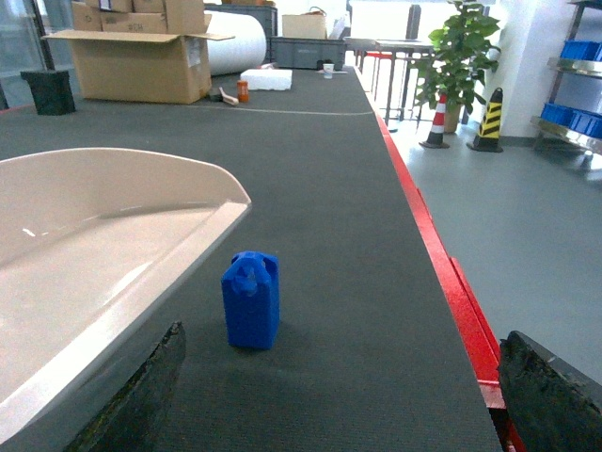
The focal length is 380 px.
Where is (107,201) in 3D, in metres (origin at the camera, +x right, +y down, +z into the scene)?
(-0.176, -0.029, 0.330)

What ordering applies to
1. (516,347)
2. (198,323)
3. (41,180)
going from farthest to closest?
(198,323), (41,180), (516,347)

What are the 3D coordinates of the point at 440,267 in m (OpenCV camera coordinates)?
(0.182, 0.047, 0.518)

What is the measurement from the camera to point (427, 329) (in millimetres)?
404

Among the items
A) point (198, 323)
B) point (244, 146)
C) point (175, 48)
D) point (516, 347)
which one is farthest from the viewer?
point (175, 48)

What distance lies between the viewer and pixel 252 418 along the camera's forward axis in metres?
0.305

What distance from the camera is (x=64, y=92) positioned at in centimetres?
127.5

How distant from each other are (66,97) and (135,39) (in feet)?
1.028

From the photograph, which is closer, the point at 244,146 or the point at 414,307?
the point at 414,307

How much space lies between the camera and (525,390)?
8.7 cm

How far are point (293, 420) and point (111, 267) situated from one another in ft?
0.607

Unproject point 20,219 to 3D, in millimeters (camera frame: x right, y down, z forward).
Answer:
(-225, -11, 293)

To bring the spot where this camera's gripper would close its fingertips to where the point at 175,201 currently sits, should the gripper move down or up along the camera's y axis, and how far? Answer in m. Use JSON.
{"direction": "up", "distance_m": 0.052}

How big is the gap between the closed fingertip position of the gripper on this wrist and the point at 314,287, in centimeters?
36.6

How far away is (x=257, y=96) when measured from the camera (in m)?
1.701

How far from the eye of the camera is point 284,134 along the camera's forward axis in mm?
1127

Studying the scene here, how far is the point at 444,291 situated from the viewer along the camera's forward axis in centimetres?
46.7

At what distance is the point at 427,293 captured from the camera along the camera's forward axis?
0.461 meters

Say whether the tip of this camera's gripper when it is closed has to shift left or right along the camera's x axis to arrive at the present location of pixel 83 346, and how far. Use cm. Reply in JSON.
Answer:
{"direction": "left", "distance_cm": 12.2}

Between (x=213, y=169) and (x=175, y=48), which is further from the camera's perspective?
(x=175, y=48)

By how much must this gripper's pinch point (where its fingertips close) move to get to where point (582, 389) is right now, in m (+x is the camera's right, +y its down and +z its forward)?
(0.044, 0.007, -0.029)

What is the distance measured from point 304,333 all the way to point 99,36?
1.436 meters

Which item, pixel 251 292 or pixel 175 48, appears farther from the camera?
pixel 175 48

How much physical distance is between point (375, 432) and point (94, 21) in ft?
5.547

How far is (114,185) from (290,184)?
48.4 cm

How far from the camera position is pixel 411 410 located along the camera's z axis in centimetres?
31.5

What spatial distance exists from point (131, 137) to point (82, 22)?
28.34 inches
